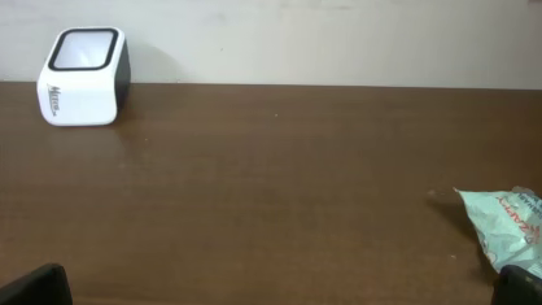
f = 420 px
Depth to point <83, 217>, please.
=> 0.377 metres
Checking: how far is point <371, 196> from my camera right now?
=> 0.402 metres
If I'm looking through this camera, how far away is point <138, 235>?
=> 0.358 metres
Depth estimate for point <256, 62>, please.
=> 0.614 metres
